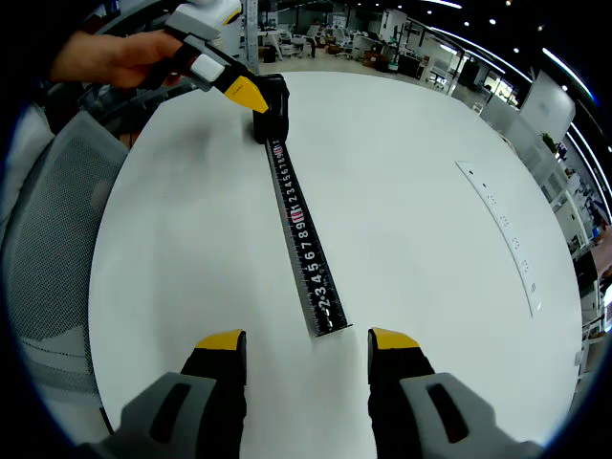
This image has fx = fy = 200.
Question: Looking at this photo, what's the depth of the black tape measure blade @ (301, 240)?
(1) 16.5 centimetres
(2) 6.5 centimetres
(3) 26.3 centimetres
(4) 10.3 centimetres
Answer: 1

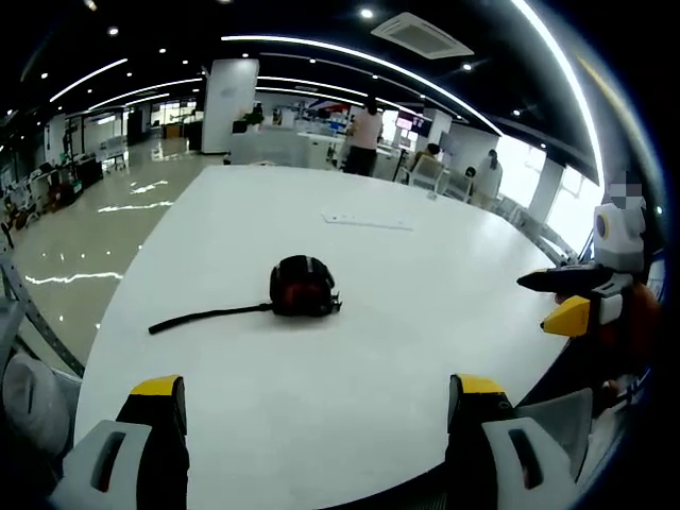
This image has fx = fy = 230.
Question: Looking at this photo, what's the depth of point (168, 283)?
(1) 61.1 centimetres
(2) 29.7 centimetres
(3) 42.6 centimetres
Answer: 2

